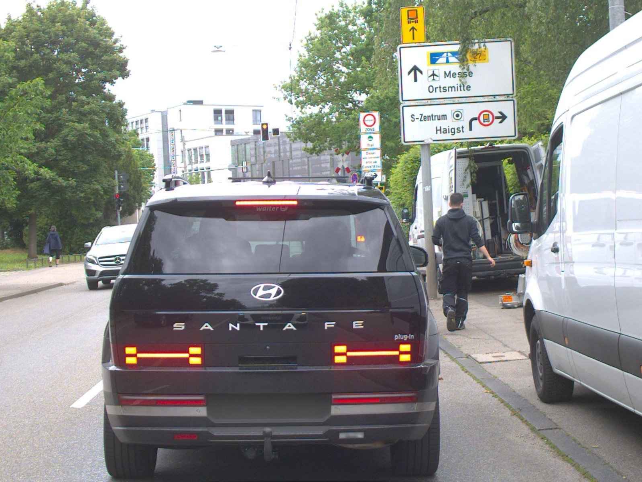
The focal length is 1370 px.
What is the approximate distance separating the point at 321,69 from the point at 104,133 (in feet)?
35.4

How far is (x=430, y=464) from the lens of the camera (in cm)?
764

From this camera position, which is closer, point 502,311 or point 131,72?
point 502,311

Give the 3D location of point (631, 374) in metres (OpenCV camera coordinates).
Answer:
(1.75, 0.75, 7.76)

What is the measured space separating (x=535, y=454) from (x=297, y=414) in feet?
8.05

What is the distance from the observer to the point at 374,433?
6.99 metres

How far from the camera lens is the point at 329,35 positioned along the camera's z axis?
64646 mm

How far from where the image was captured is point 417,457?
7.66 meters

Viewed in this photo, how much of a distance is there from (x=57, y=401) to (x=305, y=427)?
4.94 metres

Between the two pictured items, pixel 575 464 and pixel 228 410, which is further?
pixel 575 464

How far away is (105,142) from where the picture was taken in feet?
199

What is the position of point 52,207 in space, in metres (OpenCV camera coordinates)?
(-11.74, -1.45, 60.03)

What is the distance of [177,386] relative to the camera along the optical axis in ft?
22.9

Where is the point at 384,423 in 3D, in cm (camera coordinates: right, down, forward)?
(33, 93, 701)

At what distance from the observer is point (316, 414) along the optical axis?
22.9ft

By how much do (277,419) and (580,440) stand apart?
295 cm

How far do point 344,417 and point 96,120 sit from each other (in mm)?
53601

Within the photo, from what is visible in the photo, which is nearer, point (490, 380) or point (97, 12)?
point (490, 380)

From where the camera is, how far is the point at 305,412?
7.06 meters

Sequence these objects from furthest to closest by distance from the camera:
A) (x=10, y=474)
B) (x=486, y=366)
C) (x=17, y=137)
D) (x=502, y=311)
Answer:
(x=17, y=137) > (x=502, y=311) > (x=486, y=366) > (x=10, y=474)

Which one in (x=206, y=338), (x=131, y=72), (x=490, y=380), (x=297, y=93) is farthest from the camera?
(x=297, y=93)

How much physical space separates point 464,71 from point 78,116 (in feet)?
123

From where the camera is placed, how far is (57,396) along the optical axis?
11.8 meters
